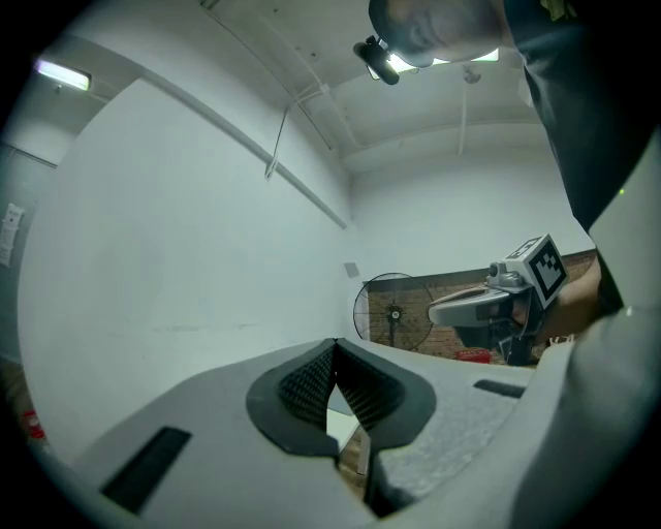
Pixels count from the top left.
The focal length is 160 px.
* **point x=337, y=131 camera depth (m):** 1.80
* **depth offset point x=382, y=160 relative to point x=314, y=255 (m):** 0.68
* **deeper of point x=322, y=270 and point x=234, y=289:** point x=322, y=270
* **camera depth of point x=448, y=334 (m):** 1.44
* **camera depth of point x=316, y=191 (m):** 1.44
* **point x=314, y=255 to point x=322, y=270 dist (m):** 0.17
